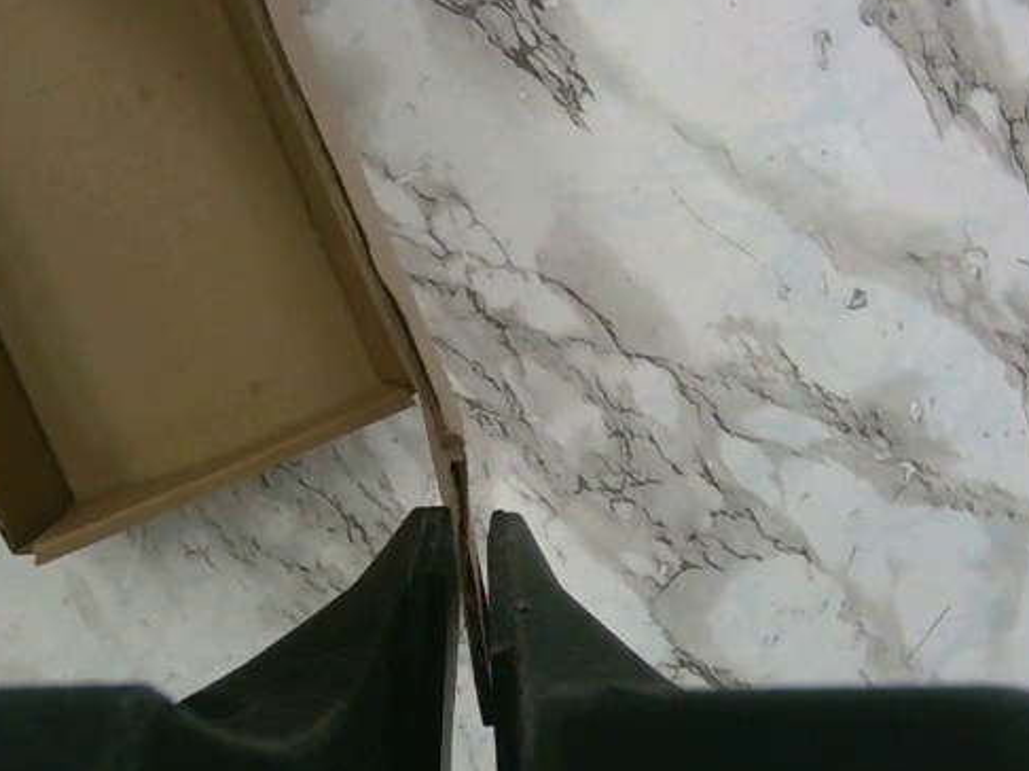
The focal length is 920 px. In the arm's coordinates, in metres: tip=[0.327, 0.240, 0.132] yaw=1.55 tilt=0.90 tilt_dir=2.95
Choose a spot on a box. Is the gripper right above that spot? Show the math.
Box: at (66, 94)
Going straight down, the gripper lands at: (403, 483)
Offset right in the picture: about -0.088 m
Offset up in the picture: about 0.104 m
Picture right, in the arm's axes = (cos(yaw), sin(yaw)) = (cos(1.55), sin(1.55)) = (0.021, 1.000)
Picture up, in the arm's axes = (-sin(yaw), cos(yaw)) = (-1.000, 0.021)
Move = offset right * picture right + offset up * picture up = -0.088 * (0.021, 1.000) + 0.104 * (-1.000, 0.021) = (-0.106, -0.086) m
New position = tip + move = (0.327, 0.240) + (-0.106, -0.086) = (0.221, 0.154) m
Length of the move = sqrt((-0.106)^2 + (-0.086)^2) = 0.136 m
Lined up (within 0.02 m)? 0.136 >= 0.02, so no
